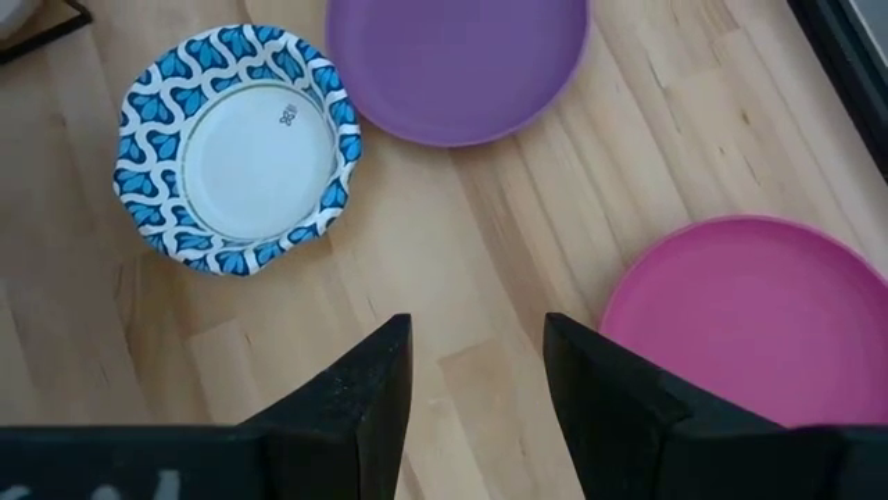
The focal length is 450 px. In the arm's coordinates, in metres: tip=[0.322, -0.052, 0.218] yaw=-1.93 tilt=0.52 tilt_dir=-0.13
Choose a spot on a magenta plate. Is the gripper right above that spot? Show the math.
Magenta plate: pixel (747, 306)
Spot straight below the gripper: (496, 322)
Error right in the image ≈ 0.175 m
Error up in the image ≈ 0.012 m
Image right, in the arm's axes = (cos(yaw), sin(yaw)) = (cos(-1.93), sin(-1.93)) = (-0.352, -0.936)
Image up, in the arm's axes = (-sin(yaw), cos(yaw)) = (0.936, -0.352)
Move = error right × image right + error up × image up = 0.175 × (-0.352, -0.936) + 0.012 × (0.936, -0.352) = (-0.050, -0.168) m
Goal = tip + move = (0.322, -0.052) + (-0.050, -0.168) = (0.272, -0.220) m
Length of the move = √((-0.050)² + (-0.168)²) = 0.175 m
Lined up (within 0.02 m)? 0.175 ≥ 0.02, so no
